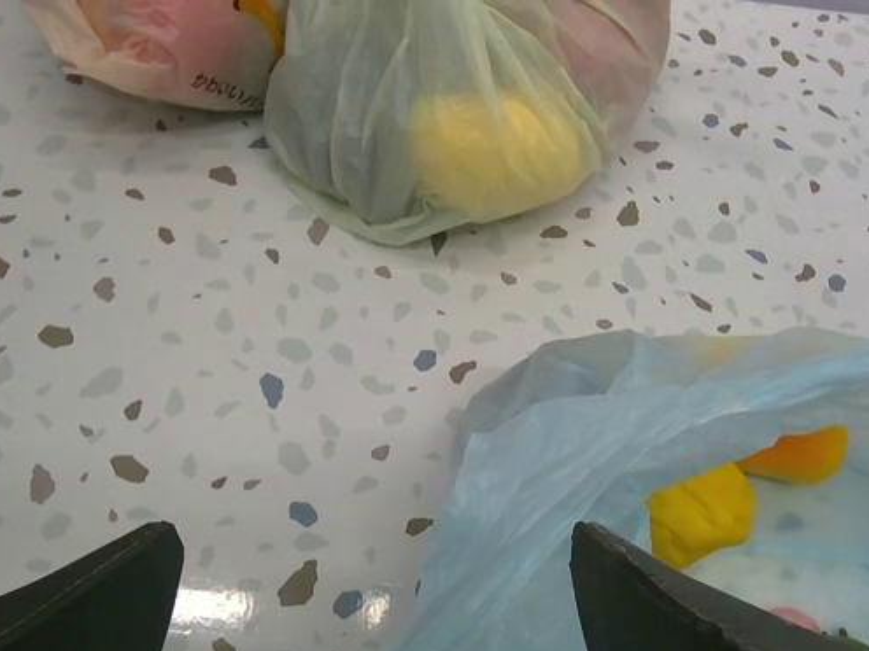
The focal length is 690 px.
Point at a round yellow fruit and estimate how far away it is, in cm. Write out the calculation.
Pixel: (501, 156)
Edge pixels: (503, 91), (510, 214)
Apparent size = √((510 - 503)² + (214 - 91)²) = 123 px
True size ≈ 6.5 cm
Depth = focal length · true size / apparent size = 690 · 6.5 / 123 = 36.5 cm
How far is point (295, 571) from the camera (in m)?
0.337
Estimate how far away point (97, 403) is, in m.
0.361
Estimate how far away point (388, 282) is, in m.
0.415
